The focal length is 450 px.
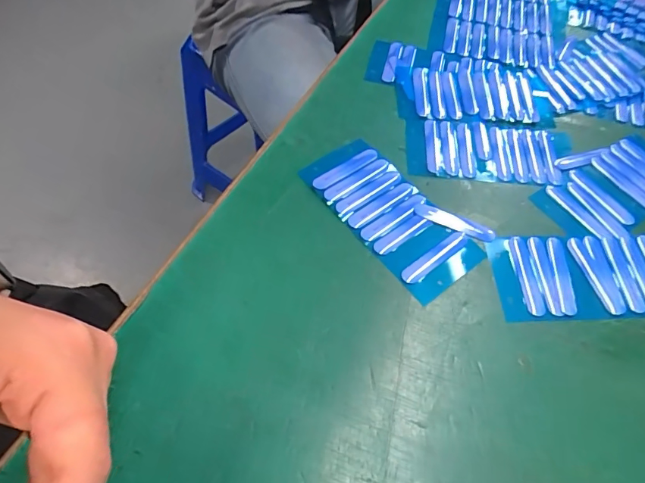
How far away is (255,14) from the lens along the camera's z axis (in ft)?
2.14

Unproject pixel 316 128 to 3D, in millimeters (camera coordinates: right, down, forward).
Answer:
(-4, -80, 320)

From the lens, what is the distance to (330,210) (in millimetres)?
280

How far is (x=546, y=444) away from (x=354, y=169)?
0.620 feet

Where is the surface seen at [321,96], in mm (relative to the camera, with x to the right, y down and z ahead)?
(0, -111, 345)

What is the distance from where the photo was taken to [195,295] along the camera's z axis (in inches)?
9.56

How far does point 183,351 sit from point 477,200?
0.649 feet

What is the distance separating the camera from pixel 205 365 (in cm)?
22.3

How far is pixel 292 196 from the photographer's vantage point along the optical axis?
11.22 inches

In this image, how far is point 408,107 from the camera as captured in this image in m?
0.34

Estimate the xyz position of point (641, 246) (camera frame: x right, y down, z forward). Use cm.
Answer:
(20.1, 0.3, 27.3)

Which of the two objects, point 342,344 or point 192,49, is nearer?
point 342,344

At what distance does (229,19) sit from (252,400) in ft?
2.04

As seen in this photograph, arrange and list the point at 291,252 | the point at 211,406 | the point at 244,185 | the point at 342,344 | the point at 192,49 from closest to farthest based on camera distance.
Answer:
the point at 211,406
the point at 342,344
the point at 291,252
the point at 244,185
the point at 192,49

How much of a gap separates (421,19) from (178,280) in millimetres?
295

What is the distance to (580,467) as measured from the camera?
0.20 meters

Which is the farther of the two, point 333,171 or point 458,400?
point 333,171

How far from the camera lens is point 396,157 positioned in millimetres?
305

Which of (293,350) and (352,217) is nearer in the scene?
(293,350)

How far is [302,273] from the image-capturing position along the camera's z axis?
252 mm

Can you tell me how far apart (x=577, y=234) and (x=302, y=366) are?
188 millimetres

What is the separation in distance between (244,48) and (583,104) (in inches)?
19.17

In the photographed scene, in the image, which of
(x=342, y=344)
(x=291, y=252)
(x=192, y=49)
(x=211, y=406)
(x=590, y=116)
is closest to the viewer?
(x=211, y=406)
